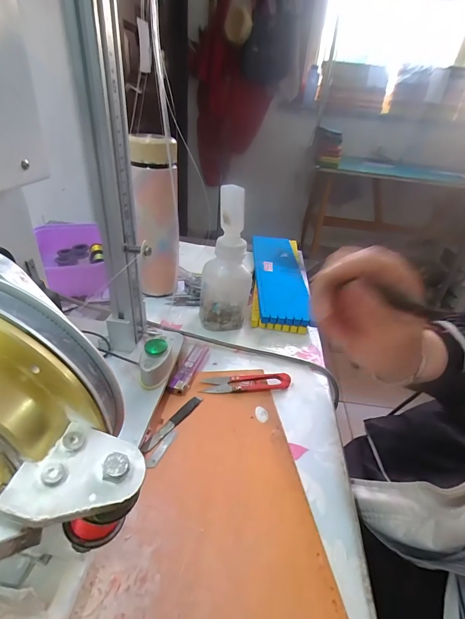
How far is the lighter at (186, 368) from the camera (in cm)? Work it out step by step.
Edges: (204, 345), (172, 393)
Physical size ≈ 6.7 cm
Size in pixels = √((204 - 172)² + (393 - 345)²) = 58 px
Focal length ≈ 320 px
Distance = focal length · physical size / size in pixels = 320 · 6.7 / 58 = 37.0 cm
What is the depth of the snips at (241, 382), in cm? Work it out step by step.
Edges: (202, 383), (290, 378)
Physical size ≈ 10.0 cm
Size in pixels = √((290 - 202)² + (383 - 378)²) = 88 px
Distance = focal length · physical size / size in pixels = 320 · 10.0 / 88 = 36.4 cm
